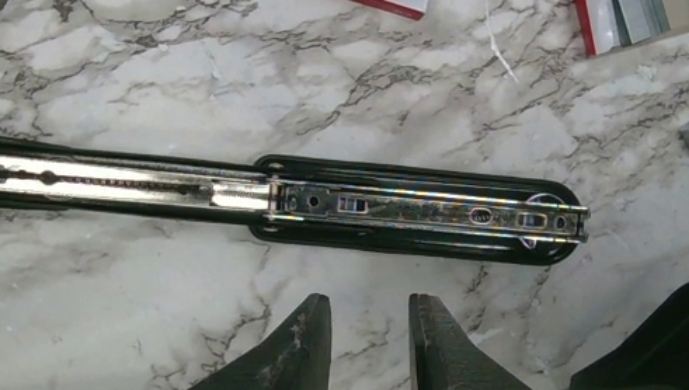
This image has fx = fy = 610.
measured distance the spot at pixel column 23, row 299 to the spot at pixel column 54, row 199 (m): 0.052
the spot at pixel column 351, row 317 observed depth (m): 0.277
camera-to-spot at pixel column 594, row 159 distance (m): 0.295
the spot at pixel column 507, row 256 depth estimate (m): 0.279
